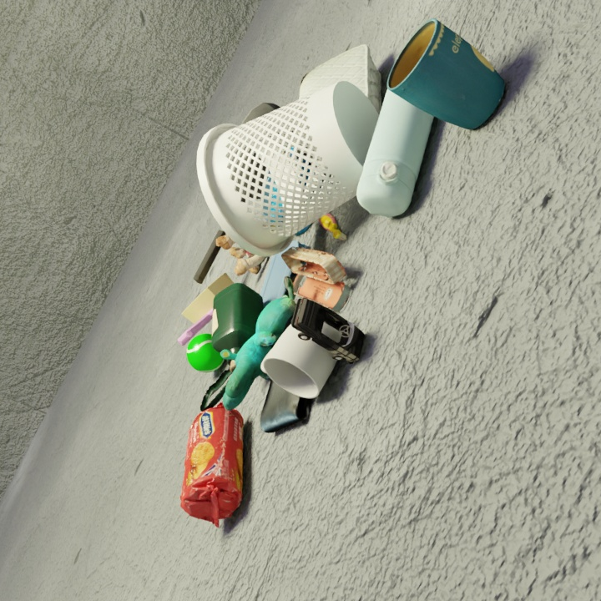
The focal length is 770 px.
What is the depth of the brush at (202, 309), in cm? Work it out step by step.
Edges: (233, 281), (177, 339)
Real span parallel to the image plane ≈ 13.6 cm
Span in the image = √((233 − 177)² + (339 − 281)²) = 81 px
Distance = focal length × real span / span in the image = 770 × 13.6 / 81 = 129.3 cm
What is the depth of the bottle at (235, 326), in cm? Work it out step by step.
Edges: (246, 285), (221, 355)
Real span parallel to the image plane ≈ 10.5 cm
Span in the image = √((246 − 221)² + (355 − 285)²) = 74 px
Distance = focal length × real span / span in the image = 770 × 10.5 / 74 = 109.3 cm
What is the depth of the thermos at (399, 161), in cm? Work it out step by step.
Edges: (409, 102), (377, 215)
Real span parallel to the image plane ≈ 14.1 cm
Span in the image = √((409 − 377)² + (215 − 102)²) = 117 px
Distance = focal length × real span / span in the image = 770 × 14.1 / 117 = 92.8 cm
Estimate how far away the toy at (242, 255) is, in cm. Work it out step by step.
Edges: (214, 242), (261, 270)
Real span parallel to the image plane ≈ 9.5 cm
Span in the image = √((261 − 214)² + (270 − 242)²) = 55 px
Distance = focal length × real span / span in the image = 770 × 9.5 / 55 = 133.0 cm
